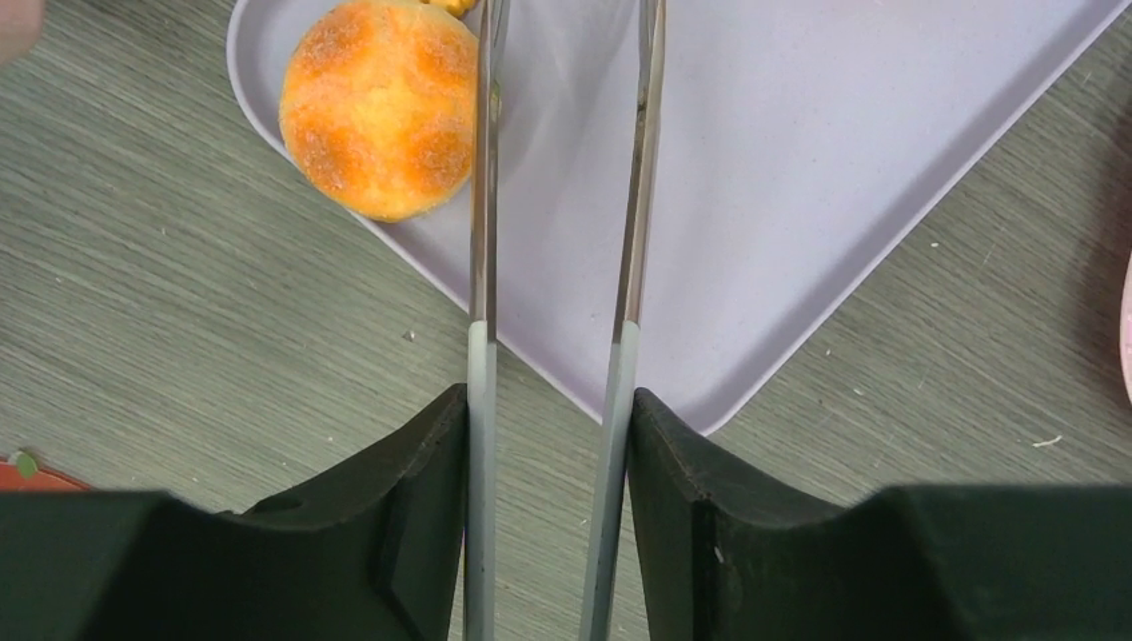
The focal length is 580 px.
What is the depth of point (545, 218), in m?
0.211
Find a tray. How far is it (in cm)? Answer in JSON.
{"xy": [842, 100], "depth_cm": 20.9}
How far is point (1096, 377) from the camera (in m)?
0.238
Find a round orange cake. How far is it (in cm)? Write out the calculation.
Position in the image: (379, 83)
Edge pixels: (281, 105), (473, 114)
Span in the image = √((473 − 281)² + (114 − 105)²) = 192 px
Real span ≈ 5.8 cm
Distance = focal length × real span / span in the image = 580 × 5.8 / 192 = 17.5 cm
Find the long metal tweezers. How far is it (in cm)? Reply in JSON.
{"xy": [481, 521], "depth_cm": 13.0}
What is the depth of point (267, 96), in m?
0.195
